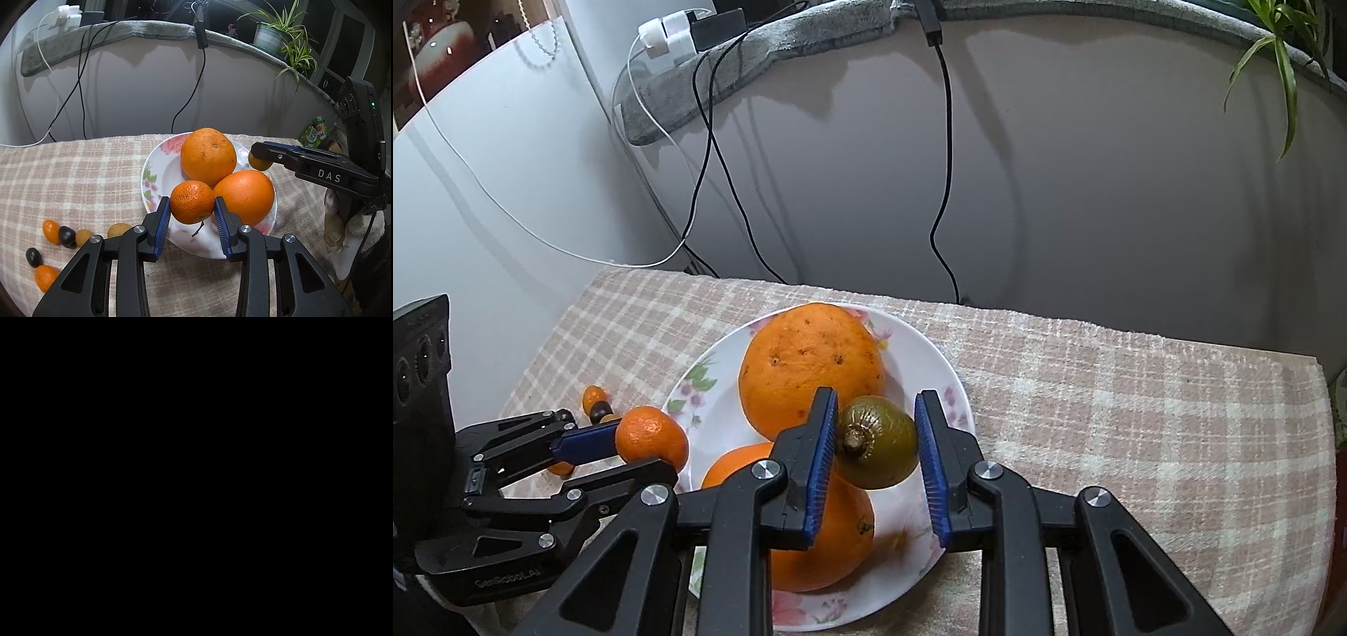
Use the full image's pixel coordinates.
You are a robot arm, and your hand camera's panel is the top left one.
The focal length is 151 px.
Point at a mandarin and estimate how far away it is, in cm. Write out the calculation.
Pixel: (192, 202)
Endpoints: (176, 220), (210, 187)
Size in pixels = sqrt((210 - 176)^2 + (220 - 187)^2) = 47 px
Actual size: about 3.5 cm
Distance from the camera = focal length * actual size / size in pixels = 151 * 3.5 / 47 = 11.2 cm
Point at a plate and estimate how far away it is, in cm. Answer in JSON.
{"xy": [156, 170], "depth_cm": 17.3}
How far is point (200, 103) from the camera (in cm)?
39.6
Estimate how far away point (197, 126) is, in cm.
45.8
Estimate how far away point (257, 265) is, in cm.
4.9
